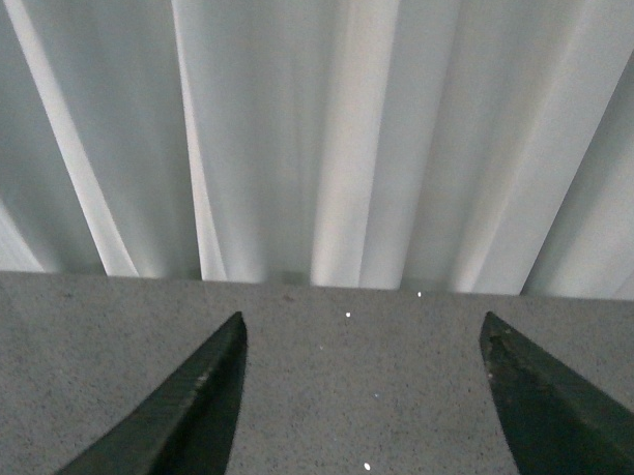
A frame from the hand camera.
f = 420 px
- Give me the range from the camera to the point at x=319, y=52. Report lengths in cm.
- 39.3 cm
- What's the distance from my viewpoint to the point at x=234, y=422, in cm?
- 9.4 cm
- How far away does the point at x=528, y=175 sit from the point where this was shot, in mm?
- 424 mm
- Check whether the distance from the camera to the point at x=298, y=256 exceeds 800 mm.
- no
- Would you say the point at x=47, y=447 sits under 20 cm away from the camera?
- no
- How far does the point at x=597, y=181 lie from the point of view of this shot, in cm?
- 45.0 cm
